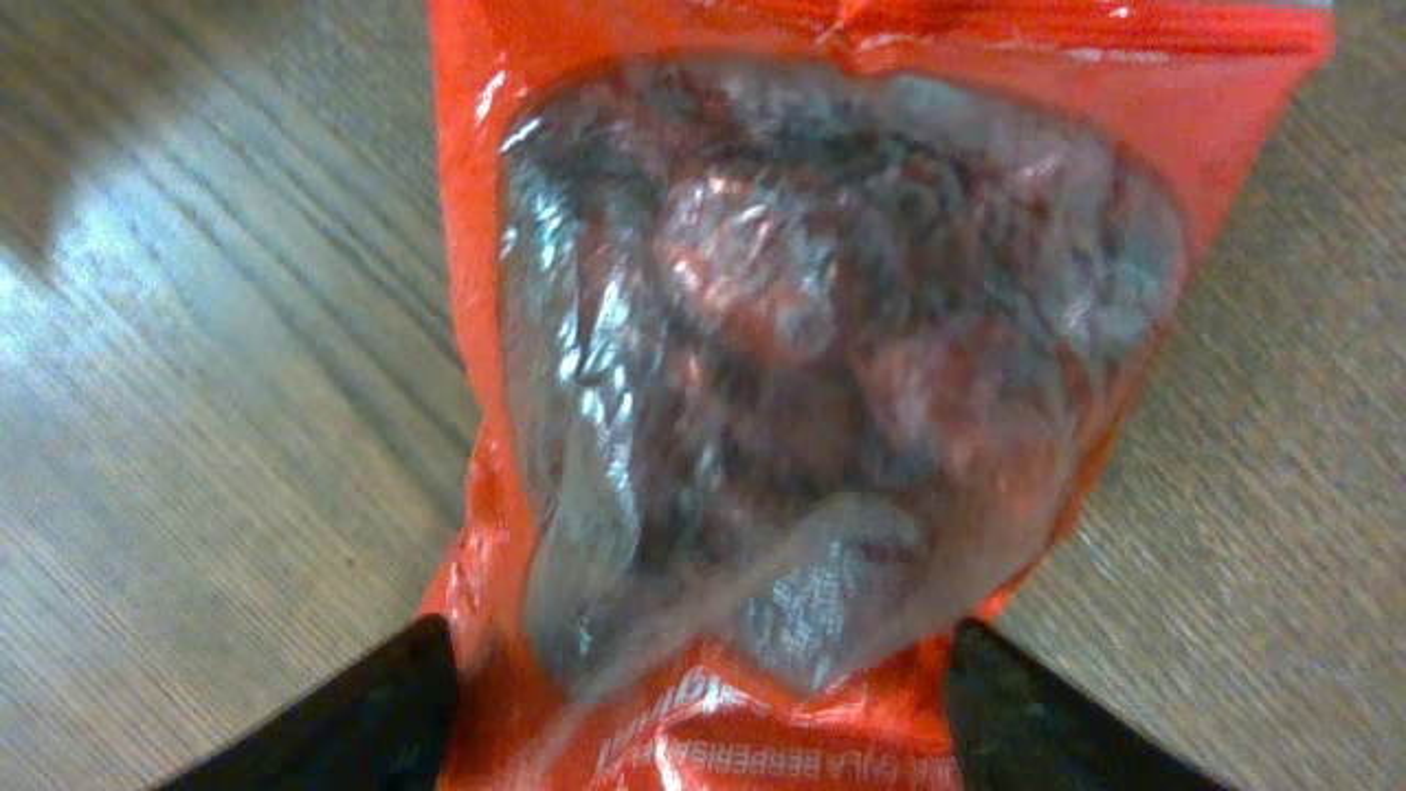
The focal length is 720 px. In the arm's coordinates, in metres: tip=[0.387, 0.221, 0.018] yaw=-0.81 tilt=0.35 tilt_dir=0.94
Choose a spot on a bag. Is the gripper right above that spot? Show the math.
Bag: pixel (831, 218)
Going straight down, the gripper lands at: (695, 654)
Gap right in the picture ≈ 0.017 m
Gap up in the picture ≈ 0.057 m
Picture right, in the arm's axes = (cos(yaw), sin(yaw)) = (cos(-0.81), sin(-0.81)) = (0.689, -0.724)
Picture up, in the arm's axes = (-sin(yaw), cos(yaw)) = (0.724, 0.689)
Move = gap right · picture right + gap up · picture up = 0.017 · (0.689, -0.724) + 0.057 · (0.724, 0.689) = (0.053, 0.027) m
New position = tip + move = (0.387, 0.221) + (0.053, 0.027) = (0.440, 0.248) m
Length of the move = √(0.053² + 0.027²) = 0.059 m
Lined up (within 0.02 m)? 0.059 ≥ 0.02, so no
